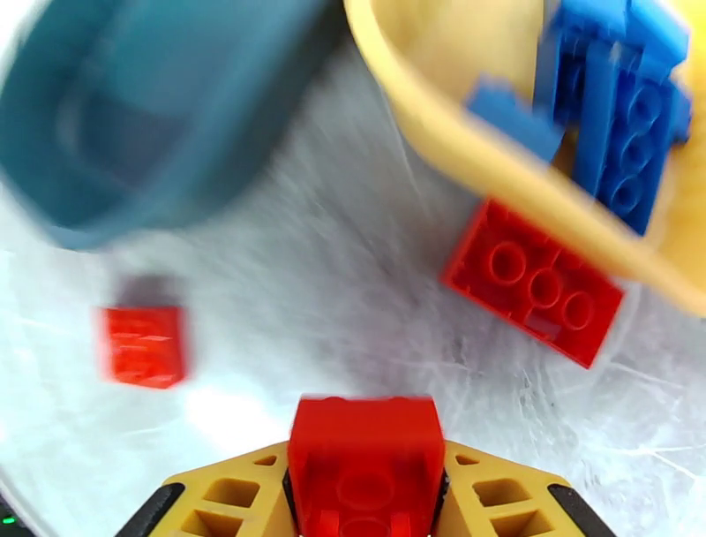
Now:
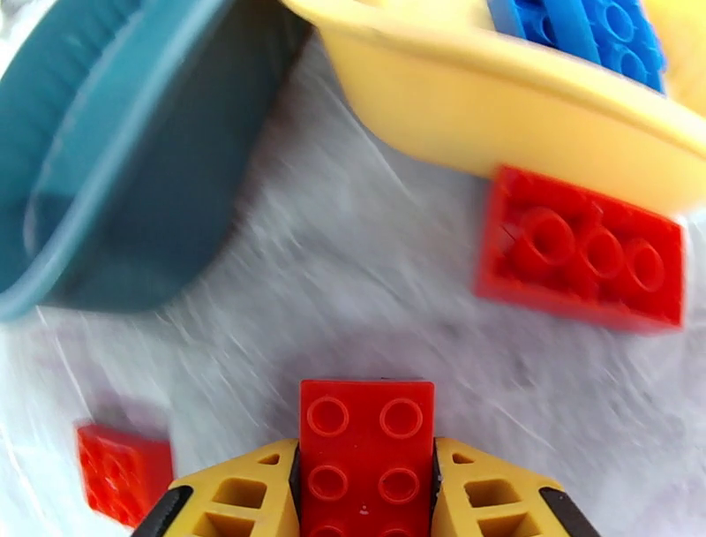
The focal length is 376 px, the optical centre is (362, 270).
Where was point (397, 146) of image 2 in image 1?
[415, 146]
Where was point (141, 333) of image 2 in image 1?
[166, 240]
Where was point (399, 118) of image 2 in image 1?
[422, 136]
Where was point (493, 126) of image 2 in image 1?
[490, 176]
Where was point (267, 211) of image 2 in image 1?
[294, 164]
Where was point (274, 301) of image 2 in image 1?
[285, 241]
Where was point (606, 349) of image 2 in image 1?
[530, 354]
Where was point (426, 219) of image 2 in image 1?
[421, 209]
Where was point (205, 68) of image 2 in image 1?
[275, 70]
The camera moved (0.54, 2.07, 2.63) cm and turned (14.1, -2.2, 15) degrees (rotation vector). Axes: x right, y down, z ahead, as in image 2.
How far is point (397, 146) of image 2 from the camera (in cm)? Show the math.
Match in image 1: (415, 146)
Lens distortion: small
Corrected for the turn = (415, 146) rotated by (-14.1, 2.2, -15) degrees = (406, 231)
Shift in y = 231 - 146 = 85 px
Pixels from centre = 231 - 270 = -39 px
Depth = (focal length × move down - pixels from centre × move ahead) / shift = (376 × 2.07 - (-39) × 2.63) / 85 = (778.32 - (-102.57)) / 85 = 880.89 / 85 = 10.4 cm
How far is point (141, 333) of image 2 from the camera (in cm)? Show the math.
Match in image 1: (166, 240)
Lens distortion: too large to triangulate
Depth ≈ 11.4 cm
